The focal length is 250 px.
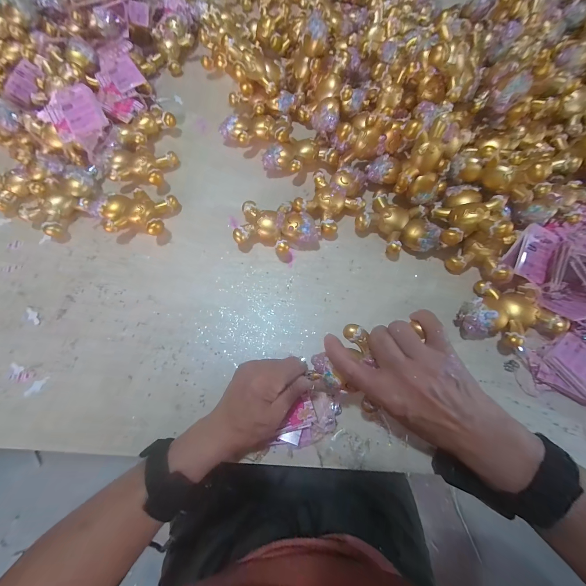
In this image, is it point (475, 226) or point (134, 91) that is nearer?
point (475, 226)

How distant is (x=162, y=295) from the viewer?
348 mm

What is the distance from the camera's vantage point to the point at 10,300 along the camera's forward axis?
13.73 inches

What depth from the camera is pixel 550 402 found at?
29.4cm

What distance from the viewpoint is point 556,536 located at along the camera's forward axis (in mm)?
192

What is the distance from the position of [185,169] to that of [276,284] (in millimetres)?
264

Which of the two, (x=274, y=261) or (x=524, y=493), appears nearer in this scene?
(x=524, y=493)

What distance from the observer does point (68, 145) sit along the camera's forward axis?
0.402m

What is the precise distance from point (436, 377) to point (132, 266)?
1.296ft

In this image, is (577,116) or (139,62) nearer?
(577,116)

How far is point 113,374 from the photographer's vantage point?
312mm

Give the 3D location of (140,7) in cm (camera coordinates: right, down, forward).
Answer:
(-29.8, -55.8, 49.5)

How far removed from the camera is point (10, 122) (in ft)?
1.324

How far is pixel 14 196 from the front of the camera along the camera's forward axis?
39.3cm

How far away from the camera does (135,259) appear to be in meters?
0.366

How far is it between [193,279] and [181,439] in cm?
19.6

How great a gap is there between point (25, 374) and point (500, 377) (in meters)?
0.580

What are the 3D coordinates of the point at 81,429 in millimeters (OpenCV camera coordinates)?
(-244, 157, 293)

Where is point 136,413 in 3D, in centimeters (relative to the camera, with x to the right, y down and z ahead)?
(-18.3, 14.1, 29.6)

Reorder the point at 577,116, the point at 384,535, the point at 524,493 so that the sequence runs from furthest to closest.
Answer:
the point at 577,116 > the point at 384,535 > the point at 524,493

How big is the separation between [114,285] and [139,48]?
50.8 centimetres

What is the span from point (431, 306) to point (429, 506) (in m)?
1.093

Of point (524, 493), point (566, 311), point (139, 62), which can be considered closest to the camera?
point (524, 493)
